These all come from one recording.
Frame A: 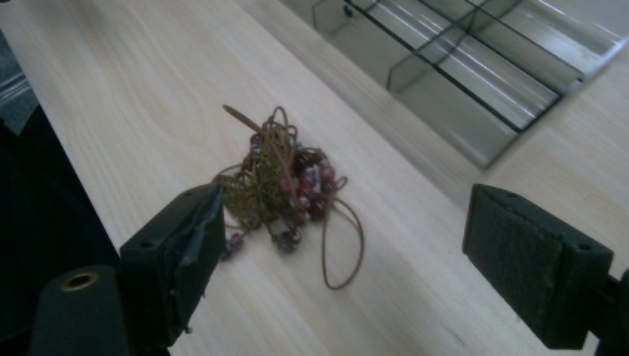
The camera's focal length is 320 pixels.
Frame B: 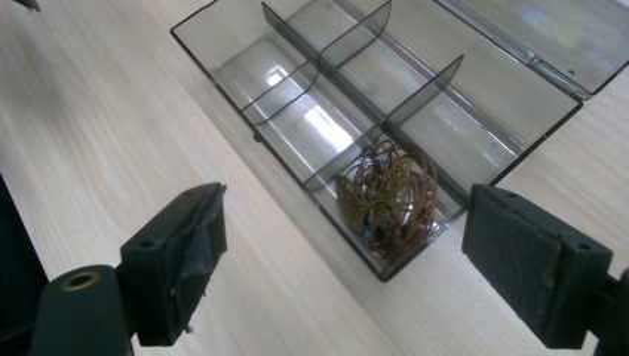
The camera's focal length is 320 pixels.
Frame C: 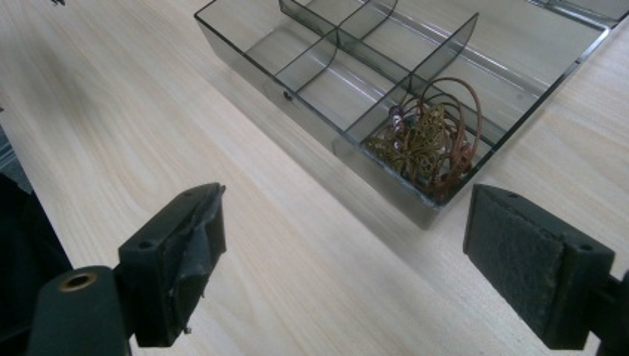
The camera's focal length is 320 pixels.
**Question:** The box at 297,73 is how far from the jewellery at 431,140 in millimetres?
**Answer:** 106 millimetres.

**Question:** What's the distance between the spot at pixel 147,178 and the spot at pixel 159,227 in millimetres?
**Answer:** 156 millimetres.

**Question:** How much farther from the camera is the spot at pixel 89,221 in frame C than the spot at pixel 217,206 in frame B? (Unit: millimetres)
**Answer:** 109 millimetres.

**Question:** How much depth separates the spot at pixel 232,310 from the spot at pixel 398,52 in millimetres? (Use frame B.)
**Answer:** 38 millimetres.

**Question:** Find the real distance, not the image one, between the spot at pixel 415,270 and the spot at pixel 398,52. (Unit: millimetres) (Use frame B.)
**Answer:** 141 millimetres.

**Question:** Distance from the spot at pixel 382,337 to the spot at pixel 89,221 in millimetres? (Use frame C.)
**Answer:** 187 millimetres.

